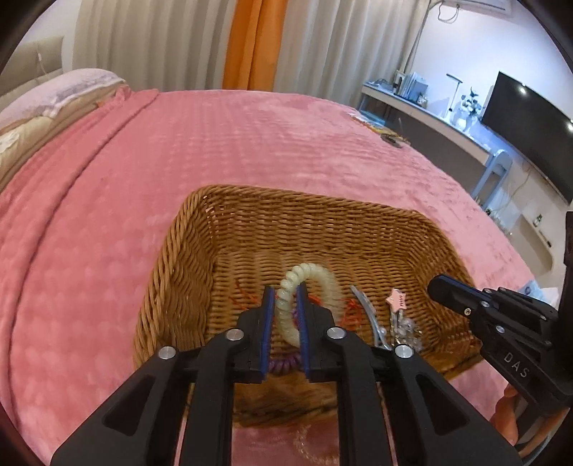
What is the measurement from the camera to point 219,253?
209 mm

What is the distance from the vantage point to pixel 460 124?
1225 millimetres

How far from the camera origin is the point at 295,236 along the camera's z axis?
22.6cm

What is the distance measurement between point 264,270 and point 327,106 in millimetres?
1068

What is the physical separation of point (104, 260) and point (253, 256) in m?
0.168

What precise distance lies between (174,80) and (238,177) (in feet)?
5.306

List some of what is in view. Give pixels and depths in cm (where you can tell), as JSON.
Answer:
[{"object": "clear beaded string", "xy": [308, 445]}, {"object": "wicker basket", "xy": [186, 251], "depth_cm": 15.2}, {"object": "purple coil tie", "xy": [283, 362]}, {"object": "pale coil bracelet", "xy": [308, 276]}, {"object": "pink blanket", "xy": [107, 251], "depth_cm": 18.6}]

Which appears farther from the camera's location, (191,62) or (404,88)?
(404,88)

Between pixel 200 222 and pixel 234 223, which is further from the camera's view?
pixel 234 223

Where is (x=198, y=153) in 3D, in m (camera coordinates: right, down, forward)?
(-0.163, -0.154, 0.365)

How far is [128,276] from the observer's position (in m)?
0.174

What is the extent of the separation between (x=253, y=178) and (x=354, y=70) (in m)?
1.979

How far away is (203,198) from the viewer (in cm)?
18.9

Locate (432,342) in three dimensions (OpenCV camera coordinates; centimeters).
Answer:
(15.3, 11.0, 17.4)

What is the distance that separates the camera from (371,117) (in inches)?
61.49

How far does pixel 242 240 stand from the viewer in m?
0.219

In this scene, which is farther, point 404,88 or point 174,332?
point 404,88

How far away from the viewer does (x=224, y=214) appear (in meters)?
0.206
